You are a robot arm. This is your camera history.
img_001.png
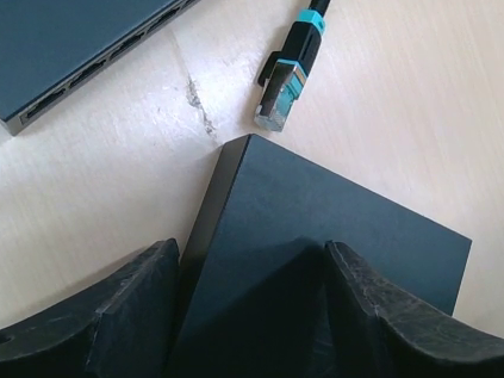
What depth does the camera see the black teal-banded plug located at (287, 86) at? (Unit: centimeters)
Roughly 15.9 centimetres.

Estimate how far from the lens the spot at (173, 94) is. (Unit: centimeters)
15.7 centimetres.

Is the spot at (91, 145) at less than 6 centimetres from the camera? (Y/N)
N.

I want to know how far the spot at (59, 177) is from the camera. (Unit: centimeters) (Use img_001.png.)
I'd say 14.3 centimetres.

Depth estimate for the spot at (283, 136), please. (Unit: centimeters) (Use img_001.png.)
That's 17.3 centimetres.

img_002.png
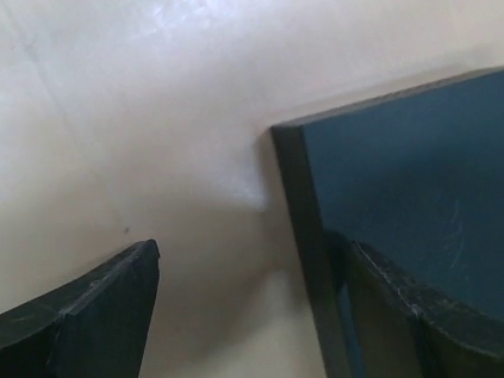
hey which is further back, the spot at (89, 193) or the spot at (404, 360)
I'd go with the spot at (89, 193).

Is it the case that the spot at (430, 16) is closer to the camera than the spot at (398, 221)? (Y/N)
N.

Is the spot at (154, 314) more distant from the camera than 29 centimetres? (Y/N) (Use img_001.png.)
N.

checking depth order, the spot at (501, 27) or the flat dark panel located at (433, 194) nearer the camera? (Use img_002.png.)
Looks like the flat dark panel located at (433, 194).

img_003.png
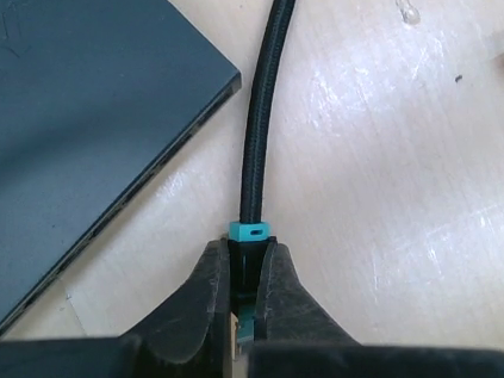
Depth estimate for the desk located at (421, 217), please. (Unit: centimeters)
About 14.8 centimetres from the camera.

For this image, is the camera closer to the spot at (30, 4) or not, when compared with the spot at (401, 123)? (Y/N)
Y.

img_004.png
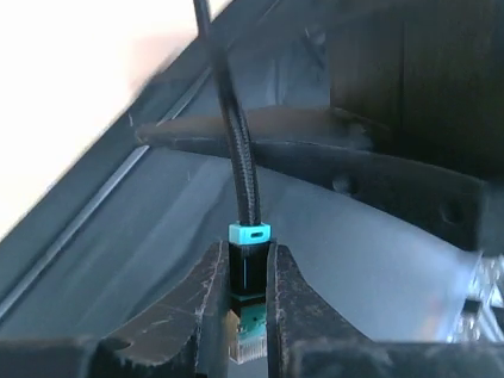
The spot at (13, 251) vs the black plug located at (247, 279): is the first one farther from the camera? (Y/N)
Y.

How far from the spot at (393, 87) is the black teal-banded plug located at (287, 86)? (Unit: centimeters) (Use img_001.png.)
The distance is about 5.9 centimetres.

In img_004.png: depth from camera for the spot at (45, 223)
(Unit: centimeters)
I'd estimate 29.4 centimetres.

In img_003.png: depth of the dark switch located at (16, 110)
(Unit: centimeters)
12.1 centimetres from the camera.

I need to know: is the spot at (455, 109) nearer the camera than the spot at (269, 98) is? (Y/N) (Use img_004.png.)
Y.

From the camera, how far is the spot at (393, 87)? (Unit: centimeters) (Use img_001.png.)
19.4 centimetres.

